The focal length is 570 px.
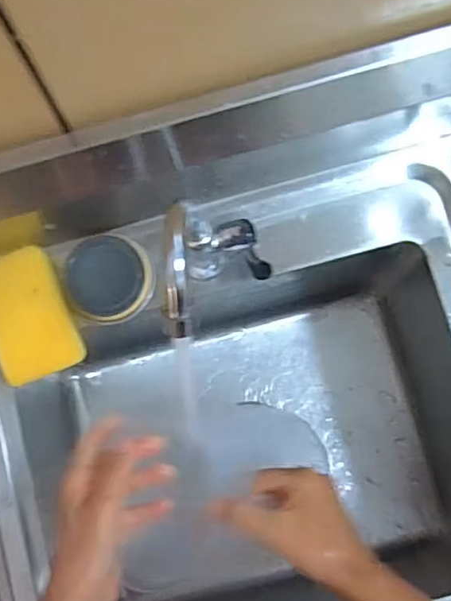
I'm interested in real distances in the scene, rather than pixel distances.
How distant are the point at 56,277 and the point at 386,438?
0.421 m

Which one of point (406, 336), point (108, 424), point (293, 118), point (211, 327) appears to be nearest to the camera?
point (108, 424)

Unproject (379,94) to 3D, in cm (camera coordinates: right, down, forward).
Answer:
(13.4, -17.6, 52.7)

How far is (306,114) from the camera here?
0.533 m

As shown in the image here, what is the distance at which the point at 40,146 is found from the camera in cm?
45.2

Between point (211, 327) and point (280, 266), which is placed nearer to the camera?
point (280, 266)

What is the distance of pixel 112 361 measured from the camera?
2.350 ft

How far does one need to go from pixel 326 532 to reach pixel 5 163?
0.365 metres

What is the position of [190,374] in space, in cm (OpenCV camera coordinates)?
(-4.3, 9.4, 69.4)

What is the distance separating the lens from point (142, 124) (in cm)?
45.5

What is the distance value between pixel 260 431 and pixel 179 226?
1.176ft

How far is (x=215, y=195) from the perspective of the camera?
0.548 metres

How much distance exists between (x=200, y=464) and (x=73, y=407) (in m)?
0.171

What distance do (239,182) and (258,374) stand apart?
255 mm

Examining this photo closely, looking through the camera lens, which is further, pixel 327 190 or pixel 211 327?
pixel 211 327

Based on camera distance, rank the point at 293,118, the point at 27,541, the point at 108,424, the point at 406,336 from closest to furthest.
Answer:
1. the point at 108,424
2. the point at 27,541
3. the point at 293,118
4. the point at 406,336

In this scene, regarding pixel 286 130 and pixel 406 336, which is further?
pixel 406 336

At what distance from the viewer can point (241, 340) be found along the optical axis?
711 millimetres

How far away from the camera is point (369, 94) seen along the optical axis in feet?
1.736

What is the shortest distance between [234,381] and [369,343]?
0.564 ft

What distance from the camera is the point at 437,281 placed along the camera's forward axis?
20.81 inches

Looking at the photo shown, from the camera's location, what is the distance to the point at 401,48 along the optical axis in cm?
47.0

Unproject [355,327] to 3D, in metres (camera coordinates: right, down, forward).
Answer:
(0.158, 0.038, 0.710)
